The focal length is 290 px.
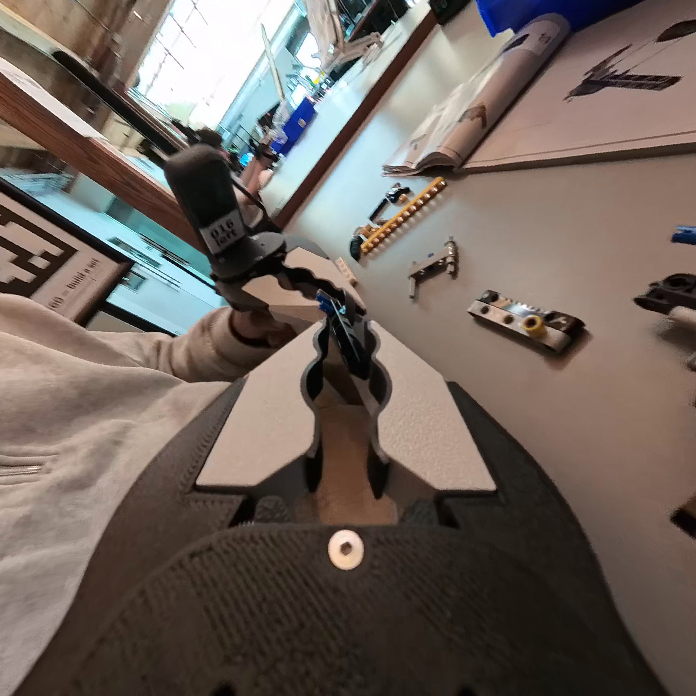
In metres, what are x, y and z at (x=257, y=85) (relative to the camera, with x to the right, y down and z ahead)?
(-1.433, -4.179, 4.647)

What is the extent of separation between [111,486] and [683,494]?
281 millimetres

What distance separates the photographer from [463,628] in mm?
42

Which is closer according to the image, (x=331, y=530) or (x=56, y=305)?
(x=331, y=530)

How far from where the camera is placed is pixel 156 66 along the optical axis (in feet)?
14.652

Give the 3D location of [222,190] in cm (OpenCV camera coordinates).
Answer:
(-10.3, -12.8, 23.8)

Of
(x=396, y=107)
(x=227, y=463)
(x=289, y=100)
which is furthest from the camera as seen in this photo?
(x=289, y=100)

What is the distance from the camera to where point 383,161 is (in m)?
0.445

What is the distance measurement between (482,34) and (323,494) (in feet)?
1.989

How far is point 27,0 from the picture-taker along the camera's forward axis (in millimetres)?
2982

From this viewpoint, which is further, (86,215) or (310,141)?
(86,215)

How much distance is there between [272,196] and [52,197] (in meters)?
5.257

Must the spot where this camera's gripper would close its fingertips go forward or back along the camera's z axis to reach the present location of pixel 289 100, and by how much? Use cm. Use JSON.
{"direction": "forward", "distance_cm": 170.5}

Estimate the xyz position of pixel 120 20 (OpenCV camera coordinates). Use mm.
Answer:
(-3061, -4401, 3924)

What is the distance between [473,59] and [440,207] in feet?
0.956

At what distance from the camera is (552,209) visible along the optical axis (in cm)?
17.1

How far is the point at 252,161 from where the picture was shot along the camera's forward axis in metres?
1.957

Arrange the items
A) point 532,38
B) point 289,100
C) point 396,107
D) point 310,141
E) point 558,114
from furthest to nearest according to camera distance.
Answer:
point 289,100 > point 310,141 > point 396,107 > point 532,38 > point 558,114

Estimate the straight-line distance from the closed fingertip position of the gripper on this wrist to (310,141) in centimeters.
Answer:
119.8

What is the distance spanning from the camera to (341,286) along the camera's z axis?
0.718 feet

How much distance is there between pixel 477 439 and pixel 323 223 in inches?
20.12

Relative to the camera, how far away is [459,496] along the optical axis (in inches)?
2.46

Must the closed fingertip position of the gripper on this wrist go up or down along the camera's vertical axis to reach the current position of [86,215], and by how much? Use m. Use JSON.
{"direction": "up", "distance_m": 1.996}

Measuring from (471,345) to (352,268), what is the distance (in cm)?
20.3

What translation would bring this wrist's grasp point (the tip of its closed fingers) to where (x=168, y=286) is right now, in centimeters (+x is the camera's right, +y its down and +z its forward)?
(-285.7, -96.1, 448.2)

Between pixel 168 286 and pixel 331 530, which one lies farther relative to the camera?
pixel 168 286

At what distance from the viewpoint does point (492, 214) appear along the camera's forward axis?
0.206 meters
